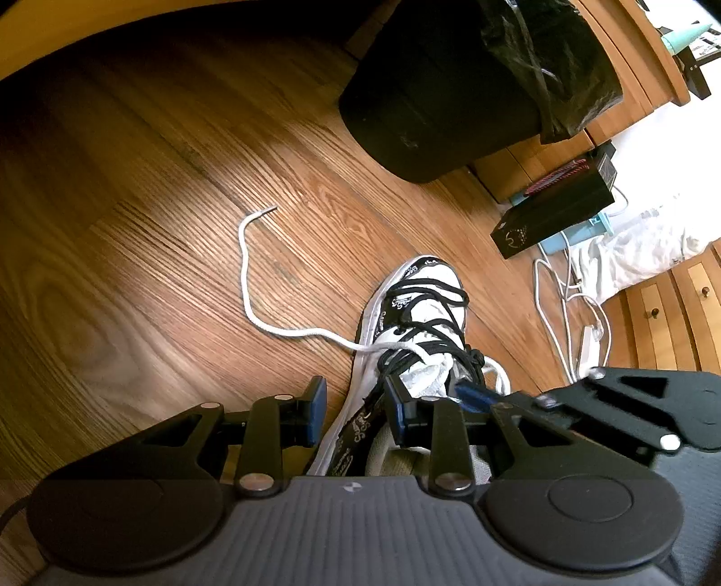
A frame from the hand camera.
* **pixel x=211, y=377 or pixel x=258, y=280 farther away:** Pixel x=258, y=280
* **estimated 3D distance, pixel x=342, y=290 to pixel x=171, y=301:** 15 cm
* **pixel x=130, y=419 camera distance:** 17 cm
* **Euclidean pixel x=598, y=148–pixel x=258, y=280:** 63 cm
